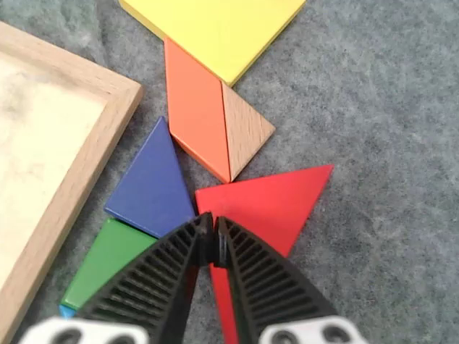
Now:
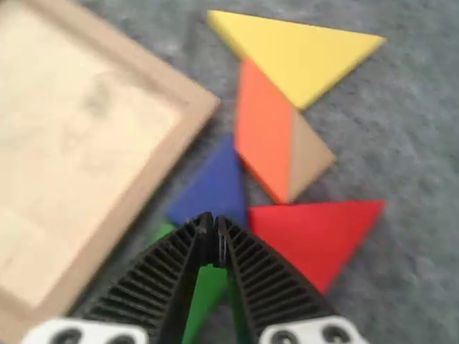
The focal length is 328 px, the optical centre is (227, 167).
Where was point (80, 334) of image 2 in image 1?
on the gripper
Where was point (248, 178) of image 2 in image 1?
[188, 162]
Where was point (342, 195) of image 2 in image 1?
[288, 165]
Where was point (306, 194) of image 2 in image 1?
[250, 169]
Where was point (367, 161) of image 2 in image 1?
[310, 127]
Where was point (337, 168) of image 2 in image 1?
[280, 138]
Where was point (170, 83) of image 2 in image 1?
[86, 75]
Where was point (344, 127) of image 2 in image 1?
[282, 96]
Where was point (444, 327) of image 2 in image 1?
[411, 282]
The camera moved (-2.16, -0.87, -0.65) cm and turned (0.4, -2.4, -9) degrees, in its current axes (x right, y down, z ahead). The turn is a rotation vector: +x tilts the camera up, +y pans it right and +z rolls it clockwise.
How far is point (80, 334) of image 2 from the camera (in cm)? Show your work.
In image 1: it moves with the camera, so can't triangulate
Estimated depth ≈ 7.3 cm
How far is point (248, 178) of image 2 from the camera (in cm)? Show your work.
In image 1: (188, 162)
Lens distortion: small
With the camera's turn undone = (188, 162) rotated by (-0.4, 2.4, 9) degrees = (203, 159)
Shift in x = 203 − 248 = -45 px
Pixels from centre = 203 − 227 = -24 px
Depth = (focal length × move right − pixels from centre × move ahead) ÷ shift = (328 × (-2.16) − (-24) × (-0.65)) ÷ (-45) = (-708.48 − 15.6) ÷ (-45) = -724.08 ÷ (-45) = 16.1 cm
